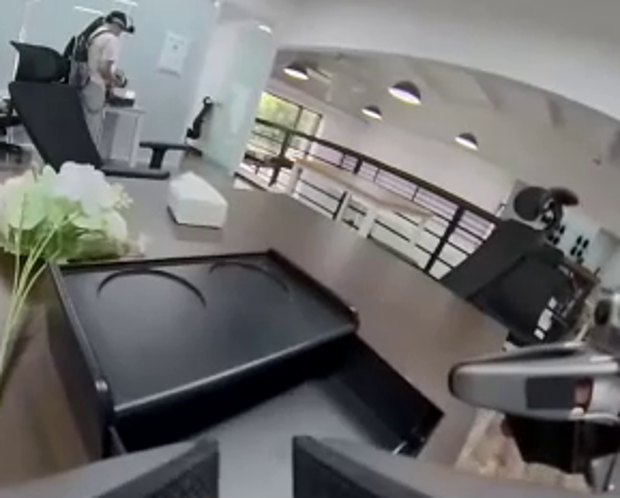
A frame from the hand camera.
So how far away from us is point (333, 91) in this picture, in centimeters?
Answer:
about 485.9 centimeters
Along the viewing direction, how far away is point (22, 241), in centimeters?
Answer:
about 26.0 centimeters
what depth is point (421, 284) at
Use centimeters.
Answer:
about 76.3 centimeters
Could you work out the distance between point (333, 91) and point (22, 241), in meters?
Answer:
about 5.237 meters
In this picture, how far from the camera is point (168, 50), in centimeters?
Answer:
about 339.2 centimeters
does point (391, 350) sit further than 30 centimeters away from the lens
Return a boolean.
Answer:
true
